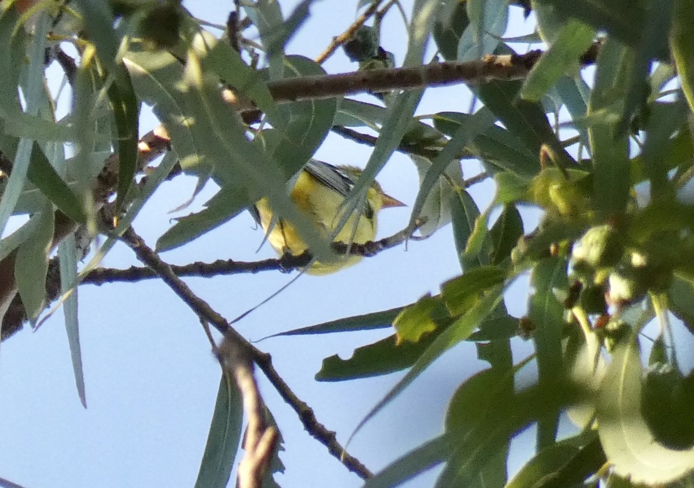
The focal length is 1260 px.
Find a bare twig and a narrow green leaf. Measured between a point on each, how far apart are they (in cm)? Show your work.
Bare twig: pixel (405, 78), depth ≈ 64.3 cm
Narrow green leaf: pixel (239, 149), depth ≈ 58.0 cm
Difference across the image ≈ 9.0 cm
Depth difference = 64.3 - 58.0 = 6.3 cm
Straight-line distance = sqrt(difference across the image^2 + depth difference^2) = sqrt(9.0^2 + 6.3^2) = 11.0 cm
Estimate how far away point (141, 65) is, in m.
0.67
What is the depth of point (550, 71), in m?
0.58
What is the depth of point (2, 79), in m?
0.62
